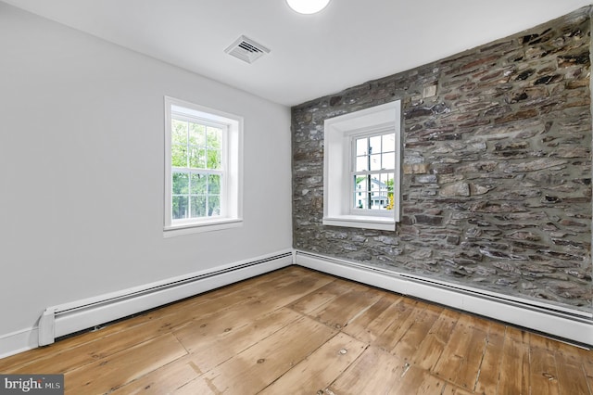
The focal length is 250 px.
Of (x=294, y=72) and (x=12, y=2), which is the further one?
(x=294, y=72)

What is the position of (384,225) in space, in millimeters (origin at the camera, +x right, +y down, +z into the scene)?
(1042, 333, 2893)

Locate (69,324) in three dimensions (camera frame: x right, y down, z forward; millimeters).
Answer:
(-1801, 1009, 1945)

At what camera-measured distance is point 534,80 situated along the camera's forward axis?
6.72 feet

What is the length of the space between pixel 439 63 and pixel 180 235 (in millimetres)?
3237

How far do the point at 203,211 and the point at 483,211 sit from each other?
118 inches

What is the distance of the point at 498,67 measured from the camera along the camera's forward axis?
221cm

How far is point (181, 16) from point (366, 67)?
1808 mm

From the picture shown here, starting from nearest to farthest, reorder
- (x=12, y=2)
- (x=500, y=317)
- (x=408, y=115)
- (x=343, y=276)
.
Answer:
(x=12, y=2) < (x=500, y=317) < (x=408, y=115) < (x=343, y=276)

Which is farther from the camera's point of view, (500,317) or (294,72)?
(294,72)

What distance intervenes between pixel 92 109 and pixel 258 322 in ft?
7.64

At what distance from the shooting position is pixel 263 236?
3.51 metres

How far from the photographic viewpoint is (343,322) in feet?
7.23

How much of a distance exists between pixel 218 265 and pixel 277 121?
7.20ft

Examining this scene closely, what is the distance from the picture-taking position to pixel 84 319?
202 centimetres

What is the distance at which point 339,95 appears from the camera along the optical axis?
330 centimetres

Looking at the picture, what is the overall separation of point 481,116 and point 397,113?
0.79m

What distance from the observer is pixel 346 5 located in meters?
1.78

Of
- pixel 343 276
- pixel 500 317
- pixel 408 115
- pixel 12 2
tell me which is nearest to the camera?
pixel 12 2

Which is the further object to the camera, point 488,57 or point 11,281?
point 488,57

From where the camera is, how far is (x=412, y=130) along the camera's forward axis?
8.85 ft

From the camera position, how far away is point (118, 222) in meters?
2.23

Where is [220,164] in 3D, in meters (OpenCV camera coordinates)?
(-1.00, -0.43, 3.24)
